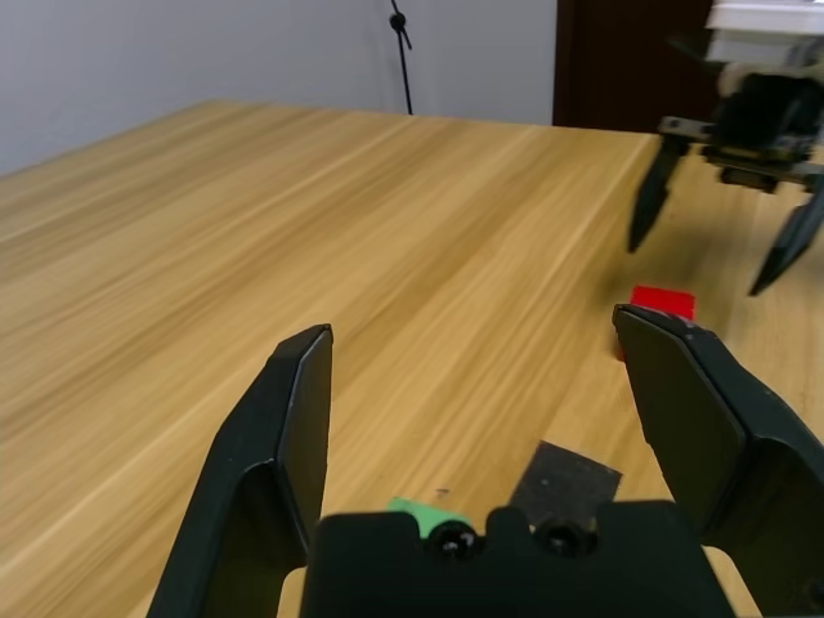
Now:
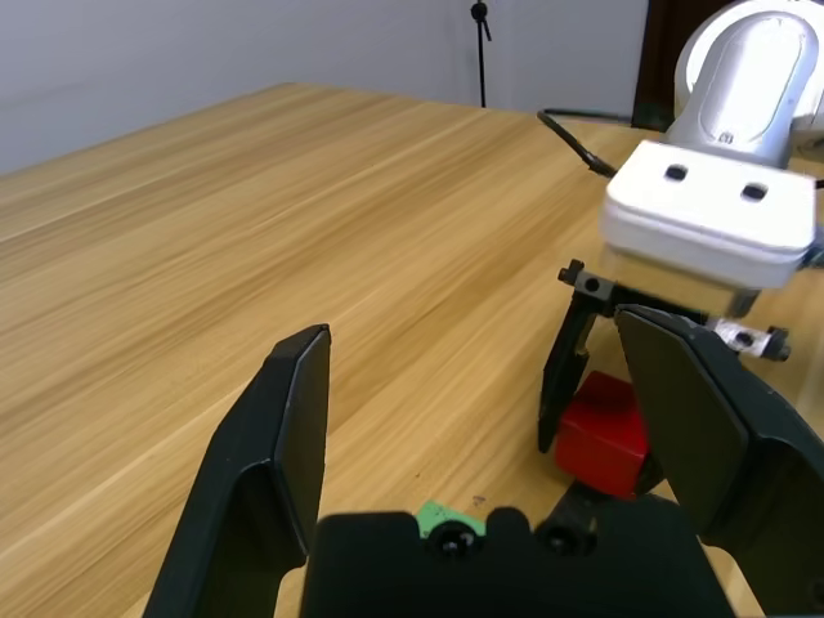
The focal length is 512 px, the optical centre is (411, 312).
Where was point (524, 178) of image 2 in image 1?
[456, 181]
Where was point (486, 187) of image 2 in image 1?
[420, 192]
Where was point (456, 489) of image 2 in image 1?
[420, 484]
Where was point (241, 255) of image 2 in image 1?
[179, 277]
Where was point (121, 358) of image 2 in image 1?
[59, 394]
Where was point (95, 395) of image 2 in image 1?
[34, 436]
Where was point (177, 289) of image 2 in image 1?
[113, 317]
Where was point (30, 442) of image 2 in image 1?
out of view
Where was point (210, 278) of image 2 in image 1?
[148, 303]
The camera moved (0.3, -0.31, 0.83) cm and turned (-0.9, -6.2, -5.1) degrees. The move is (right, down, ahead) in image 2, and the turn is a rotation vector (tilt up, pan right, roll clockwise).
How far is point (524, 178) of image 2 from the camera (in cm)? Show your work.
Match in image 1: (456, 181)
Lens distortion: small
Corrected for the turn = (456, 181) rotated by (0.9, 6.2, 5.1) degrees = (525, 177)
Shift in x = 525 - 524 = 1 px, too small to triangulate
Depth: about 61.0 cm
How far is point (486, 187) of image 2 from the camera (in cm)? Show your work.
Match in image 1: (420, 192)
Lens distortion: small
Corrected for the turn = (420, 192) rotated by (0.9, 6.2, 5.1) degrees = (487, 186)
Shift in x = 487 - 486 = 1 px, too small to triangulate
Depth: about 60.1 cm
